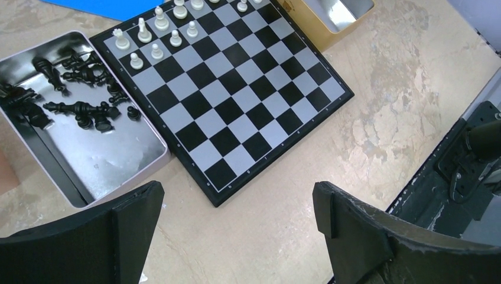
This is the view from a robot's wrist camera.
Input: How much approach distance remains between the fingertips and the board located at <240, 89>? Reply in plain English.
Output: 22.5 cm along the approach axis.
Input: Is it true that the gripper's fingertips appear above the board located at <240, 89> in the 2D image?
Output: No.
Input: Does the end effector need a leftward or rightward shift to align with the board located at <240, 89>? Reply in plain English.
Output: Left, as far as I can tell.
